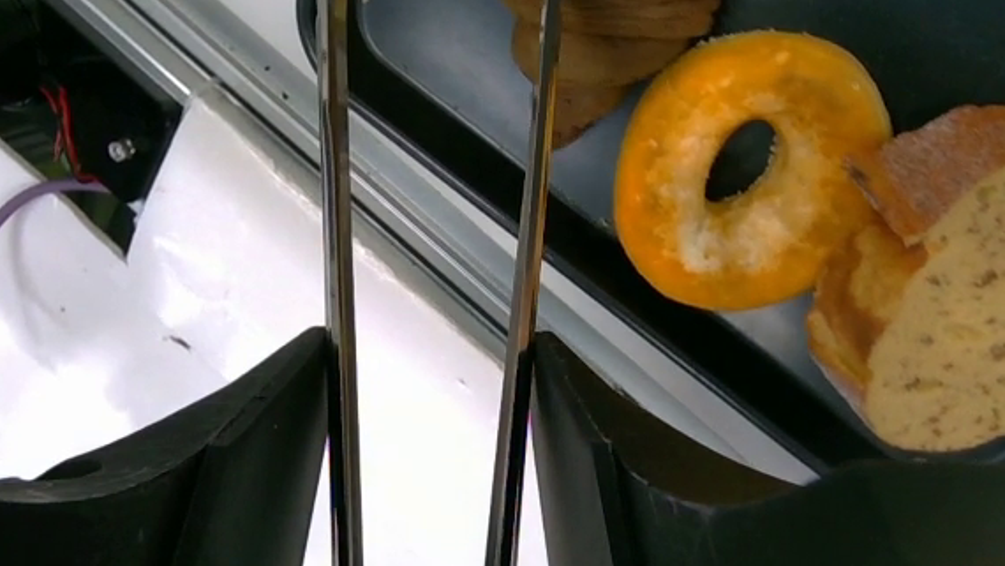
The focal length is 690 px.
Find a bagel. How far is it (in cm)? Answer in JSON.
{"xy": [748, 251], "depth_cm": 23.1}
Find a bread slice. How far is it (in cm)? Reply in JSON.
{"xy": [921, 171], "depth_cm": 19.1}
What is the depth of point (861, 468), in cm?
3.4
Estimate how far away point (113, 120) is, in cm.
35.5
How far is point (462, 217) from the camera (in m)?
0.319
